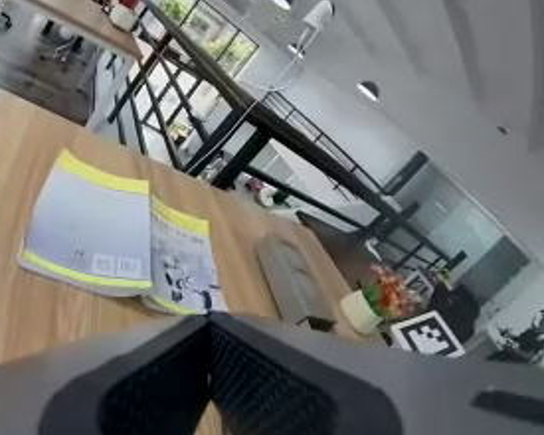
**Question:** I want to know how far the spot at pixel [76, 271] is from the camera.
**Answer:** 0.34 m

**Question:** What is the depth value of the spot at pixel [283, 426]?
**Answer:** 0.08 m

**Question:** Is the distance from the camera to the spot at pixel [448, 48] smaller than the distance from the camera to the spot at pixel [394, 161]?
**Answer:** Yes

